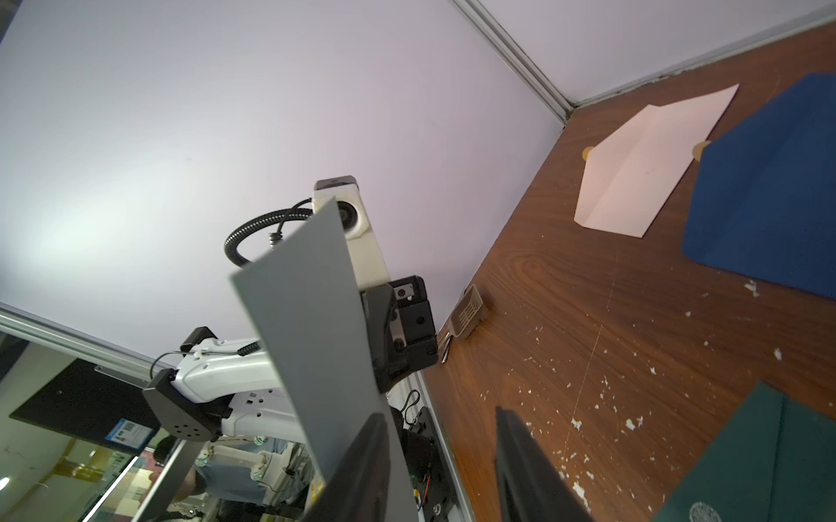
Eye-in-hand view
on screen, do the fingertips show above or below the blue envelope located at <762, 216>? below
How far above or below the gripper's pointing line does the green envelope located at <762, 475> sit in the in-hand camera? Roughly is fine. down 6 inches
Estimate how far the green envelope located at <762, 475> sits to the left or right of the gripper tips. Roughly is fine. right 10 inches
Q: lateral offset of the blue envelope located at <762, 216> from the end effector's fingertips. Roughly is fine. right 14 inches
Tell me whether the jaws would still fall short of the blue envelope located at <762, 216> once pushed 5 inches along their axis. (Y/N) Y
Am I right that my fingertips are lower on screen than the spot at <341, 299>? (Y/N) Y
